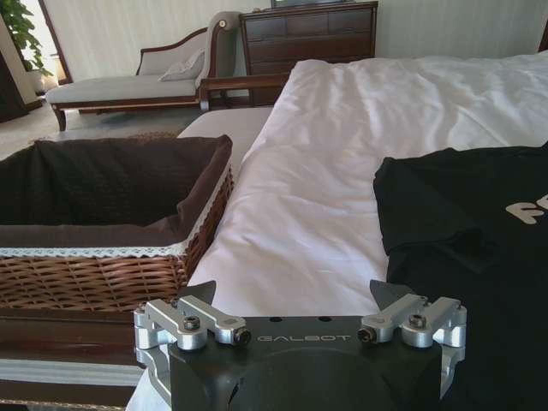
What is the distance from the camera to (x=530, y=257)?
33.7 cm

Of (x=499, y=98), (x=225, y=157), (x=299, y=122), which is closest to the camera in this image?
(x=225, y=157)

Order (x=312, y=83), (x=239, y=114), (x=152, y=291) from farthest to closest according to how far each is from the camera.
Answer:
(x=239, y=114) → (x=312, y=83) → (x=152, y=291)

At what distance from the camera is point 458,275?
0.326 m

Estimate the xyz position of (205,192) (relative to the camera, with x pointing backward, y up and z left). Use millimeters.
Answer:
(-468, 25, 97)

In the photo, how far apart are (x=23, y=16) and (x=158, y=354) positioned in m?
5.314

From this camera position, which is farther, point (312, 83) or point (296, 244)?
point (312, 83)

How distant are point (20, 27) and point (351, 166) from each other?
511.0cm

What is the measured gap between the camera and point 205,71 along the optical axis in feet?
9.091

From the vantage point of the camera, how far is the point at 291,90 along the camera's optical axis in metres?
1.099

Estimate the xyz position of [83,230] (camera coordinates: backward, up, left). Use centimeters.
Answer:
(-38.5, -2.4, 22.0)

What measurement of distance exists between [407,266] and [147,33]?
3689 mm

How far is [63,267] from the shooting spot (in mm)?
421

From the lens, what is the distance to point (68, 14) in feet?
10.621

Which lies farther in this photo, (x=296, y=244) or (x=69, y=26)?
(x=69, y=26)

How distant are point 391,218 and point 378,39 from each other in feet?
10.644

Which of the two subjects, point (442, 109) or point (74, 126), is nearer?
point (442, 109)

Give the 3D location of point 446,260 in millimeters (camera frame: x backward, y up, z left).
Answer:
(-343, -52, -175)

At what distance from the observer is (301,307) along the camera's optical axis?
300 mm

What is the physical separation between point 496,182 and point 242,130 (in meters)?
1.007

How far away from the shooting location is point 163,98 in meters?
2.872

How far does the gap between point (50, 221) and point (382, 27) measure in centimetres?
326.9

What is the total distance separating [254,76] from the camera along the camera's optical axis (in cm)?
165.4
